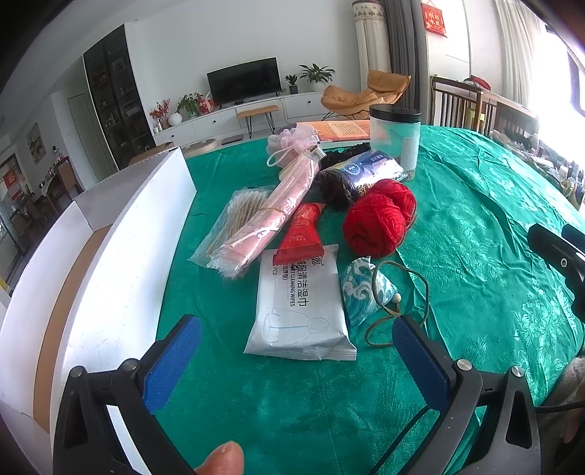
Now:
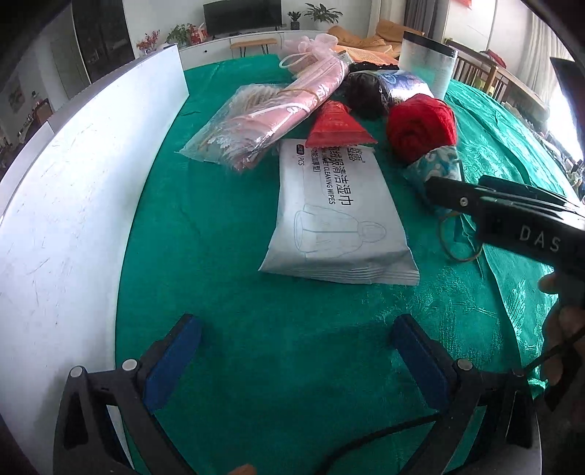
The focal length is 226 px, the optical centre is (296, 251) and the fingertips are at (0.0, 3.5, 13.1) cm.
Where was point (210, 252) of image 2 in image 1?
[215, 339]
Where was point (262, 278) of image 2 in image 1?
[248, 357]
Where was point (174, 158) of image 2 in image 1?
[188, 262]
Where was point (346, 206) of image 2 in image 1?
[302, 307]
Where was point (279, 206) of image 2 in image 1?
[256, 309]
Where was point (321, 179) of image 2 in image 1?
[287, 286]
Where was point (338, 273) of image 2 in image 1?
[296, 354]
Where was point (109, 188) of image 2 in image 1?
[142, 290]
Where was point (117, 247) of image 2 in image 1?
[151, 331]
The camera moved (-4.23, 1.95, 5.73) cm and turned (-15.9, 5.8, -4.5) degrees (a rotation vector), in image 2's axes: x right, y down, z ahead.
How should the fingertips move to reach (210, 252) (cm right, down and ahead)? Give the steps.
Same point in image 1: (215, 339)
Lens distortion: too large to triangulate
Depth by eye: about 12.9 cm
Right of the camera: about -5.2 cm
Down from the camera: about 0.1 cm
Offset = (right, down, depth) - fingertips = (-5.2, 0.1, 12.9) - (0.0, 3.5, 13.1) = (-5.2, -3.4, -0.2) cm
If I closed now, would that point be between the fingertips? no
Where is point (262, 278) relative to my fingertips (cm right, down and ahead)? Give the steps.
Same point in image 1: (248, 357)
Lens distortion: too large to triangulate
Depth by eye: about 12.1 cm
Right of the camera = (x - centre x) * depth / focal length = (262 - 296) * 12.1 / 226 = -1.8 cm
Down from the camera = (y - centre y) * depth / focal length = (278 - 251) * 12.1 / 226 = 1.4 cm
Offset = (right, down, depth) - fingertips = (-1.8, 1.4, 12.1) - (0.0, 3.5, 13.1) = (-1.8, -2.1, -1.0) cm
If I closed now, would that point be between the fingertips? no
